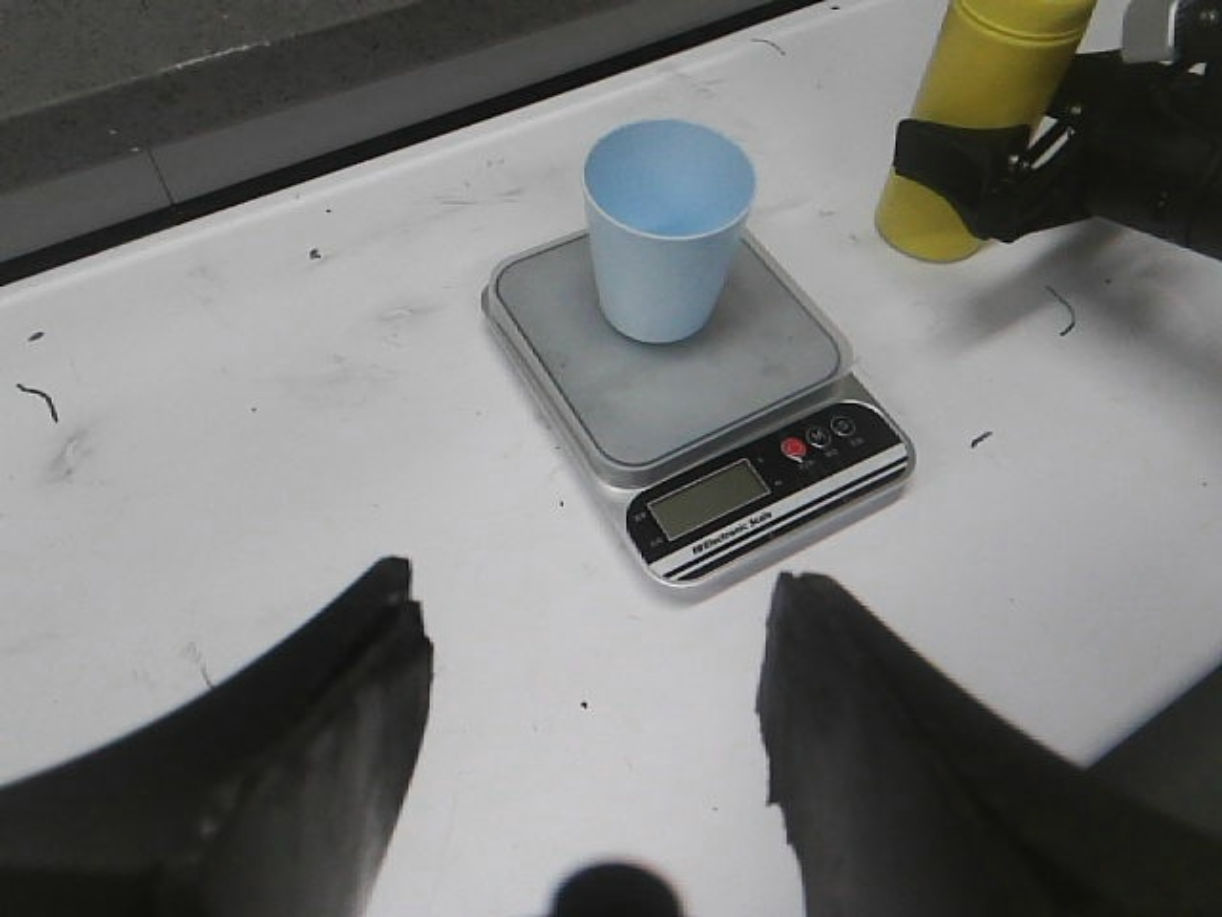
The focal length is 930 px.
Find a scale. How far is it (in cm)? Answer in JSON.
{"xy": [732, 444], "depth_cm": 43.8}
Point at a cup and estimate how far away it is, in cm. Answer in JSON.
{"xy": [669, 182], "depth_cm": 43.5}
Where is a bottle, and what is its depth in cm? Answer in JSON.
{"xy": [1003, 52], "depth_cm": 43.2}
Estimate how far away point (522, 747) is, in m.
0.377
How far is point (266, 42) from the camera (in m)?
0.489
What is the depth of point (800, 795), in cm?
10.7
